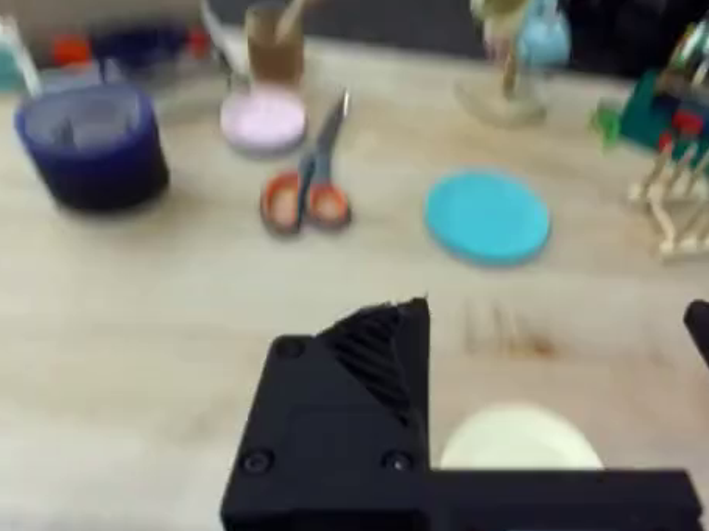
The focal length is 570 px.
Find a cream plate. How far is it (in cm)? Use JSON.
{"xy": [518, 443], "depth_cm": 39.3}
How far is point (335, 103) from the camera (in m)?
0.607
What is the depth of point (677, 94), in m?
0.638
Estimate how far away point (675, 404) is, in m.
0.430
